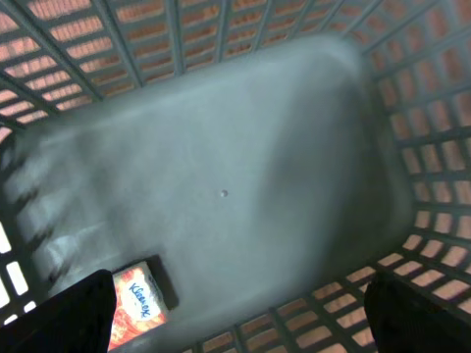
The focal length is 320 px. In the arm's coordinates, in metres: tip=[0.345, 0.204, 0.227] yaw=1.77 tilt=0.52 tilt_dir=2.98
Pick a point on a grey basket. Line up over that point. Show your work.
Grey basket: at (26, 59)
Spot straight below the gripper: (193, 219)
Offset right in the picture ≈ -0.104 m
Offset up in the picture ≈ 0.104 m
Picture right, in the arm's axes = (cos(yaw), sin(yaw)) = (cos(1.77), sin(1.77)) = (-0.198, 0.980)
Picture up, in the arm's axes = (-sin(yaw), cos(yaw)) = (-0.980, -0.198)
Move = offset right * picture right + offset up * picture up = -0.104 * (-0.198, 0.980) + 0.104 * (-0.980, -0.198) = (-0.081, -0.123) m
Target = tip + move = (0.345, 0.204) + (-0.081, -0.123) = (0.264, 0.081) m
Distance to move = sqrt((-0.081)^2 + (-0.123)^2) = 0.147 m
Lined up before moving (within 0.02 m)? 0.147 >= 0.02, so no
